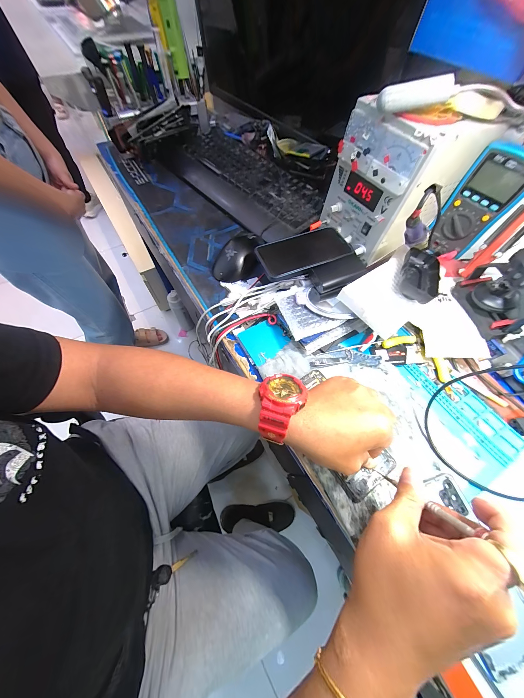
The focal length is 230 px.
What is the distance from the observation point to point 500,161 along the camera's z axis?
349mm

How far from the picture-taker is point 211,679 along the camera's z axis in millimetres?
344

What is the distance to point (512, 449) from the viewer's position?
0.988ft

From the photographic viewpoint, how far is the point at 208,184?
0.572 m

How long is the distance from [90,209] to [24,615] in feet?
7.636

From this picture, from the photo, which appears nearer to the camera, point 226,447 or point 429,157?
point 429,157

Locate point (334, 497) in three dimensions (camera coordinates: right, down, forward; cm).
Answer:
(8.7, 17.7, 27.4)

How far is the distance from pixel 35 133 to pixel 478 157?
3.102 ft

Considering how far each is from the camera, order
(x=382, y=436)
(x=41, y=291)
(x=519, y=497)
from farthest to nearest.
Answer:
1. (x=41, y=291)
2. (x=519, y=497)
3. (x=382, y=436)

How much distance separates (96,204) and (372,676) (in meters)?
2.410

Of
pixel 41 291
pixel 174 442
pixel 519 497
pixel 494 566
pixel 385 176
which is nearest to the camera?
pixel 494 566

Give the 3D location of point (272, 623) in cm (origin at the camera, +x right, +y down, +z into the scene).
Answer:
(1.7, 45.2, 38.0)

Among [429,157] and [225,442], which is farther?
[225,442]

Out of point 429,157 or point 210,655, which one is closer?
point 429,157

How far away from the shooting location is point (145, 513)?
40.8cm

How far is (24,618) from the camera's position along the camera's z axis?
20.1 centimetres

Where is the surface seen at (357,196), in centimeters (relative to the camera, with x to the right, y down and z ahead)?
(16.4, -26.0, 39.4)

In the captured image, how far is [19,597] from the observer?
199mm

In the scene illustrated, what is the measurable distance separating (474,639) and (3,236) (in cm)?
88.8

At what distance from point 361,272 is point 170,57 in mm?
701

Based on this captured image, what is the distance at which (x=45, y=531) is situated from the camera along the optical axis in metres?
0.220

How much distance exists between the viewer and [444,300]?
395mm

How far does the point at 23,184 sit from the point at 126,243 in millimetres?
1178
